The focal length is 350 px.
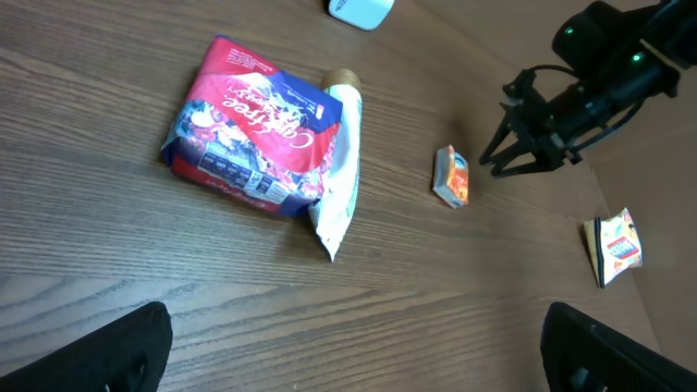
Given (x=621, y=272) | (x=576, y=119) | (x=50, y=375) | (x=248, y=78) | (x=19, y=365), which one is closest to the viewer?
(x=50, y=375)

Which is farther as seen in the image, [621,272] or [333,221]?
[621,272]

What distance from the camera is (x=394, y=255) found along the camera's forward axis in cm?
40.7

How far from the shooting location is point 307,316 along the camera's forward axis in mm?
321

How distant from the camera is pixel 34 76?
270 millimetres

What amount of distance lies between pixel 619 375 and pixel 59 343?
0.959ft

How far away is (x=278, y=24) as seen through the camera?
1.431ft

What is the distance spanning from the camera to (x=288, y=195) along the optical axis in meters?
0.300

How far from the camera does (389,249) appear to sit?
0.404 metres

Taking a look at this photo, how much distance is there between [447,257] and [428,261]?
35mm

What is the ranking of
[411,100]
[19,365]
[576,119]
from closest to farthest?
[19,365] → [576,119] → [411,100]

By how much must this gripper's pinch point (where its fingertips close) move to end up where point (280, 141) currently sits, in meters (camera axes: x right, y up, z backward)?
(-0.058, 0.081, -0.205)

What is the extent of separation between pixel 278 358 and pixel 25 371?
10.01 inches

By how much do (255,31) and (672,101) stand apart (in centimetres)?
85.3

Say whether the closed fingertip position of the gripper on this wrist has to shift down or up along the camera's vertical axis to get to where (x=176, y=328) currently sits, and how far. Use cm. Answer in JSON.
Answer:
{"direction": "down", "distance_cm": 6.5}

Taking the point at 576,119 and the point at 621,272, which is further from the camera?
the point at 621,272

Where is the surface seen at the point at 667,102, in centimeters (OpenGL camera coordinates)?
(67.6, 19.9, -74.6)

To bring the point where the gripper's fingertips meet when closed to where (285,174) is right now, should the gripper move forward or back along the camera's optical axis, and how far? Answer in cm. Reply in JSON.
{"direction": "forward", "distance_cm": 20.0}

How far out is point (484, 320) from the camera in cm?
45.8

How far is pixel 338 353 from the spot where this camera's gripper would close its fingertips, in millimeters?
257

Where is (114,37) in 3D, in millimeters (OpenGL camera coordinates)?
(-212, 143, -316)

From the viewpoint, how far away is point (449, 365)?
398mm

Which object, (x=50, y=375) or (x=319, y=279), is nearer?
(x=50, y=375)

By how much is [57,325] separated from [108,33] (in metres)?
0.247

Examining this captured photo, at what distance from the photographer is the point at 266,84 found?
31.3cm

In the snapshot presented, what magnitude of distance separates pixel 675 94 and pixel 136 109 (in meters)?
0.549

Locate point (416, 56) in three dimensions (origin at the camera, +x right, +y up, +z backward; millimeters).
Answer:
(112, 236, -592)
